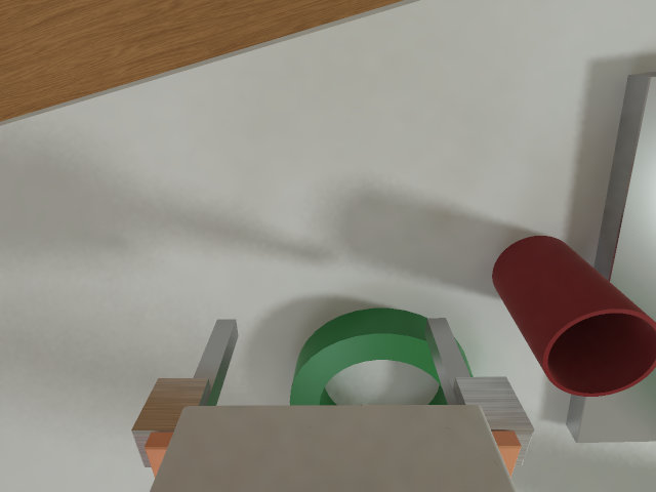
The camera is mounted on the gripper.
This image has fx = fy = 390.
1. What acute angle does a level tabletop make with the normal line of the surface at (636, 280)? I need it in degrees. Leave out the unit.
90
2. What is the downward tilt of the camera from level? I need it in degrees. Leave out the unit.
64
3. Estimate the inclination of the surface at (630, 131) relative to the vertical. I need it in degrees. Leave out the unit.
0
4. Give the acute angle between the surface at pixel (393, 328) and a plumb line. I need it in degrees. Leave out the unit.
1
